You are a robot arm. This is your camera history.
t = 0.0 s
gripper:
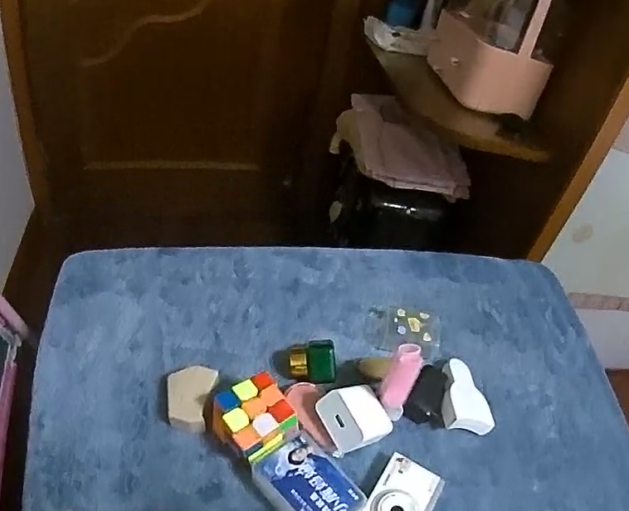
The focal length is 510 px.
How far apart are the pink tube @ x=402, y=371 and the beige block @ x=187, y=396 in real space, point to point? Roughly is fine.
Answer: Approximately 0.19 m.
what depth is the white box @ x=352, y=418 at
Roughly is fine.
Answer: Approximately 0.42 m.
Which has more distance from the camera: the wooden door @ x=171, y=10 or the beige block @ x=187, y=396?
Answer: The wooden door.
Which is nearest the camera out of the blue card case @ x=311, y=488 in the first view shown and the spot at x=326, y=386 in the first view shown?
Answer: The blue card case @ x=311, y=488 in the first view shown.
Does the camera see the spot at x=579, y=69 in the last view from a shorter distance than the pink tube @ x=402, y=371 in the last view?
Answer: Nope.
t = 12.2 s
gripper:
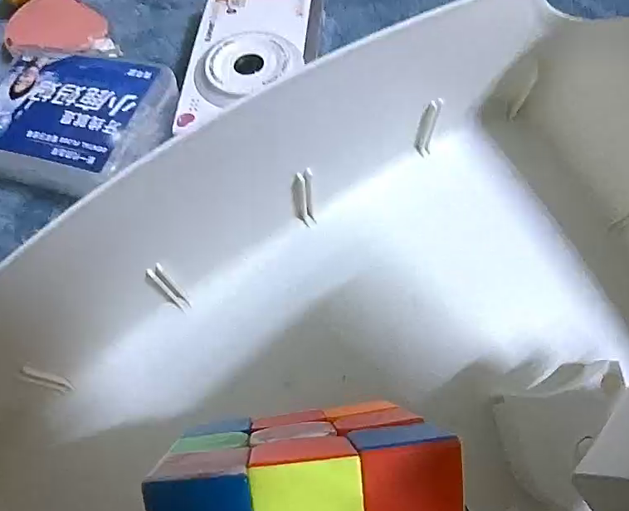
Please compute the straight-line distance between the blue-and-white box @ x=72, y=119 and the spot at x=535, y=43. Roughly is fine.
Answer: Approximately 0.19 m.
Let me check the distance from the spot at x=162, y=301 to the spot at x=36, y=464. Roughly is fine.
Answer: Approximately 0.09 m.
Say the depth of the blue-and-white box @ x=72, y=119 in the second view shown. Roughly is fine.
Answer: Approximately 0.19 m.
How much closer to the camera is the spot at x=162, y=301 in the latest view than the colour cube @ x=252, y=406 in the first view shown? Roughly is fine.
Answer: 0.22 m.
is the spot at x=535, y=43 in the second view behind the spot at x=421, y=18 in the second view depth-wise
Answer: Yep.
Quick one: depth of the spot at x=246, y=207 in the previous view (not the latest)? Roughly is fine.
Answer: Approximately 1.64 m.
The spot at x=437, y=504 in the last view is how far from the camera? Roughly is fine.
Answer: Approximately 0.08 m.
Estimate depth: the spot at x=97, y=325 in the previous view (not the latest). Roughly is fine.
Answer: Approximately 0.50 m.
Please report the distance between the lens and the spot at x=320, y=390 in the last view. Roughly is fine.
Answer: Approximately 0.18 m.
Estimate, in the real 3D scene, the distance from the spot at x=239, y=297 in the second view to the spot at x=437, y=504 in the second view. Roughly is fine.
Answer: Approximately 0.13 m.
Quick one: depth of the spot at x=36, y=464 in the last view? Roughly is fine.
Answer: Approximately 0.17 m.
